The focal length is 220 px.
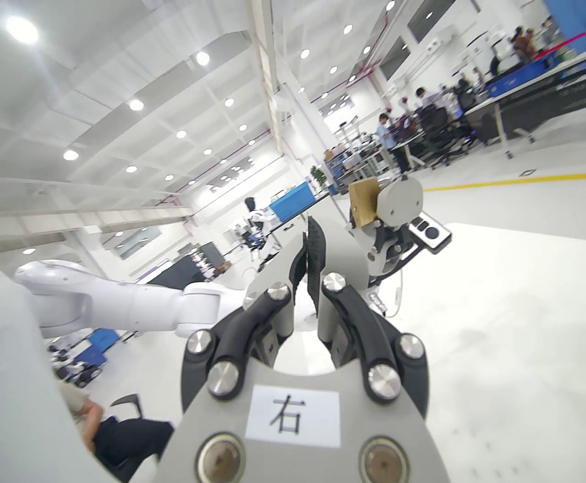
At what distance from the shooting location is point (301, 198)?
2545 millimetres

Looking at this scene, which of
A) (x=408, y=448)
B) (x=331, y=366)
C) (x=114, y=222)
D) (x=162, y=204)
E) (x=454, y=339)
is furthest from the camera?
(x=162, y=204)

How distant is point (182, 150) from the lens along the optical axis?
499.8cm

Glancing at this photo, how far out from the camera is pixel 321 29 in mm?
4152

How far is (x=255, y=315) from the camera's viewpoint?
0.253 ft

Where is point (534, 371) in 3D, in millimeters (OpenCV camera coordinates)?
(303, 181, 257)

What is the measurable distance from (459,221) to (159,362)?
4310 mm

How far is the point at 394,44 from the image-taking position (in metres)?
5.53

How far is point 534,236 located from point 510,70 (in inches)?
140.82

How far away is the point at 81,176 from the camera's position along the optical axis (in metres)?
3.67

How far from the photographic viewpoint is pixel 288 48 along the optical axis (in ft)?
13.37

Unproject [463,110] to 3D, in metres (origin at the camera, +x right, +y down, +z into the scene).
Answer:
(2.556, -1.880, 3.303)

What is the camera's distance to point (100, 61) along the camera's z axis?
2.41m

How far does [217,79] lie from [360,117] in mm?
4047

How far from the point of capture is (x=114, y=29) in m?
2.22

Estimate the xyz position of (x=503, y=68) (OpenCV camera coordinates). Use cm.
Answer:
(265.2, -210.1, 262.2)

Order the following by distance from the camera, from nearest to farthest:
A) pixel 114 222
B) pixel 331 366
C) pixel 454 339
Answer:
pixel 454 339
pixel 331 366
pixel 114 222

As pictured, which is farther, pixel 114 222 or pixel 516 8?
pixel 114 222

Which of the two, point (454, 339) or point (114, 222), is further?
point (114, 222)

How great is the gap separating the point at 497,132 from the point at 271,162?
512.8 centimetres

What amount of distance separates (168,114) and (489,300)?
193.40 inches

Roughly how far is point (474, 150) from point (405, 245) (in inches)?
172.73
